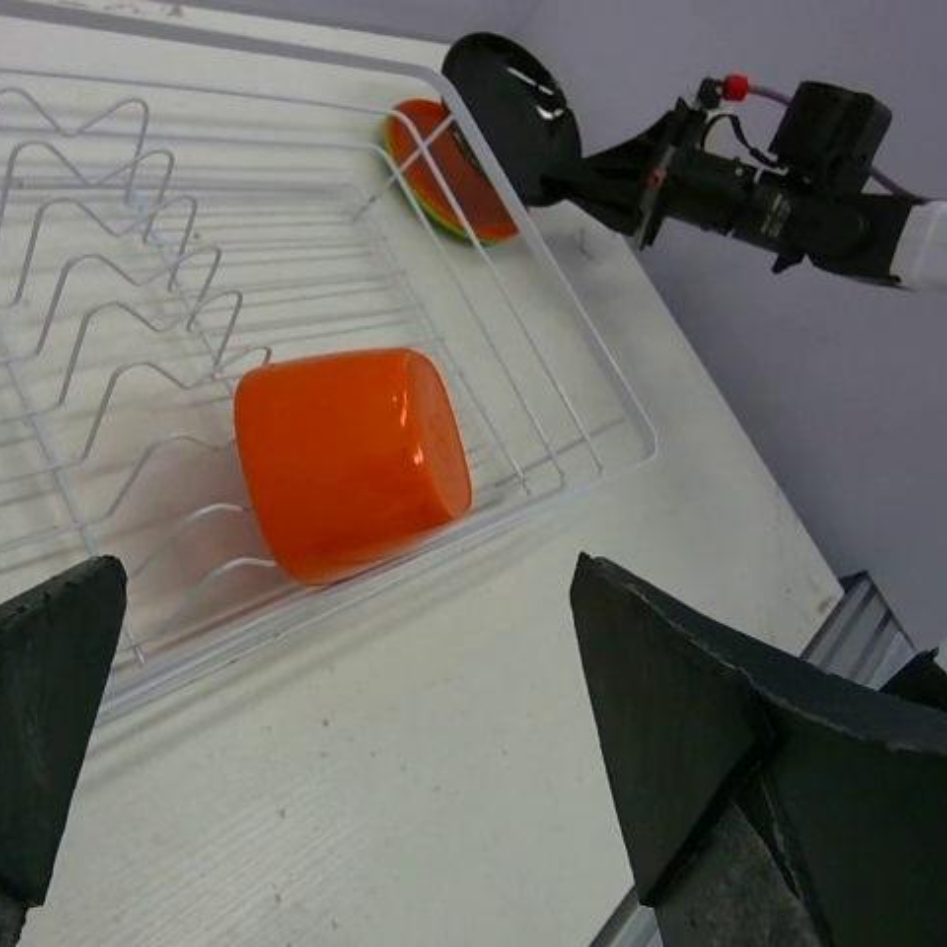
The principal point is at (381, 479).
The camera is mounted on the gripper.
**camera frame (x right, y down, z forward): where is the orange cup relative to the fingertip point, in inches?**
(-0.2, -1.6, 7.1)

